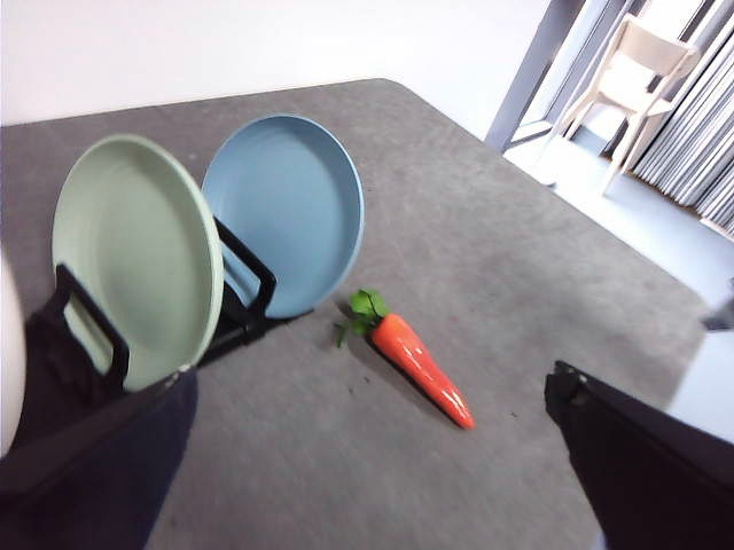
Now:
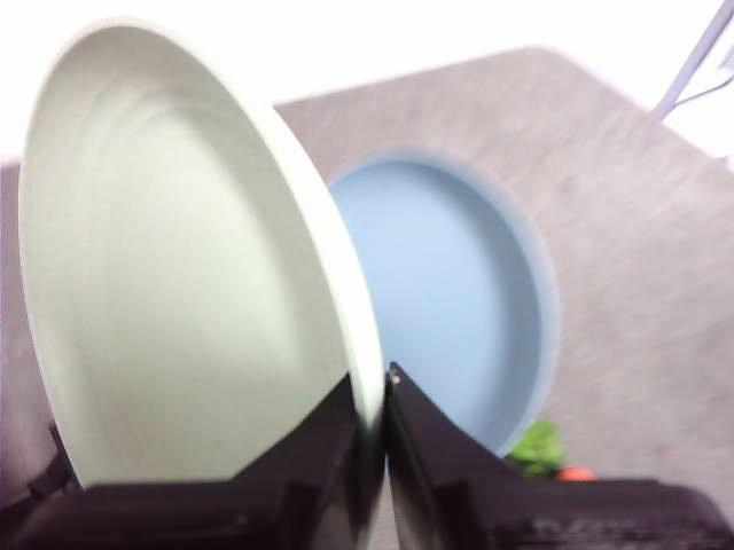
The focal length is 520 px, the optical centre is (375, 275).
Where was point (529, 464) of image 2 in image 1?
[363, 316]
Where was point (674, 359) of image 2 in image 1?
[466, 272]
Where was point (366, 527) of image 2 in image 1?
on the gripper
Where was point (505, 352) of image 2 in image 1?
[344, 225]
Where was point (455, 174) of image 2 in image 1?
[311, 123]
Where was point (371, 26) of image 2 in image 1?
[254, 50]
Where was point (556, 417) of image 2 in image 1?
[388, 301]
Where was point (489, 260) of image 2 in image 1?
[333, 174]
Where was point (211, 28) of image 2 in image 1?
[131, 39]
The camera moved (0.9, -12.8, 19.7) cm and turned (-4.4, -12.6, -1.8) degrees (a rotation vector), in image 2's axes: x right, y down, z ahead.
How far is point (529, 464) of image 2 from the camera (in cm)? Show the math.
Match in image 1: (363, 316)
Lens distortion: small
With the camera's turn undone = (363, 316) rotated by (4.4, 12.6, 1.8) degrees = (478, 278)
Shift in y = 278 - 464 = -186 px
Pixels from centre = 278 - 275 = 3 px
Depth = (focal length × move down - pixels from centre × move ahead) / shift = (520 × (-12.8) - 3 × 19.7) / (-186) = (-6656 - 59.1) / (-186) = -6715.1 / (-186) = 36.1 cm
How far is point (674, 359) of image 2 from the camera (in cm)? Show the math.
Match in image 1: (466, 272)
Lens distortion: small
With the camera's turn undone = (466, 272) rotated by (4.4, 12.6, 1.8) degrees = (592, 235)
Shift in y = 235 - 359 = -124 px
Pixels from centre = 235 - 275 = -40 px
Depth = (focal length × move down - pixels from centre × move ahead) / shift = (520 × (-12.8) - (-40) × 19.7) / (-124) = (-6656 - (-788)) / (-124) = -5868 / (-124) = 47.3 cm
